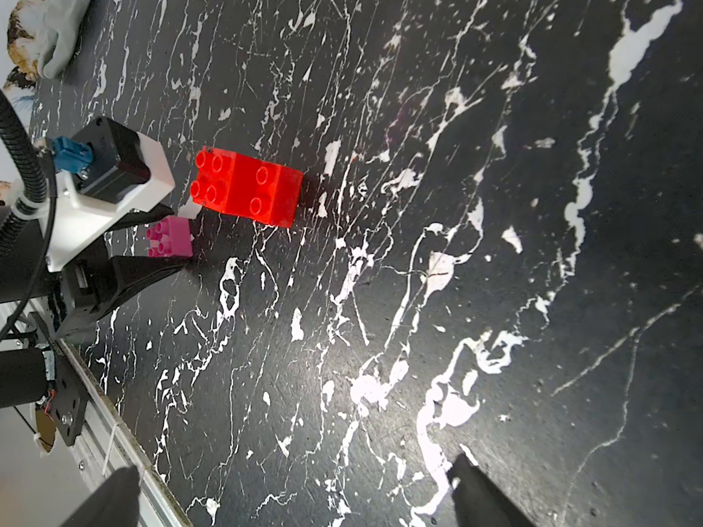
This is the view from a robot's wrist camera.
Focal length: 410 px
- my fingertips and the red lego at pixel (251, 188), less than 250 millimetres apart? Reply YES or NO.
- YES
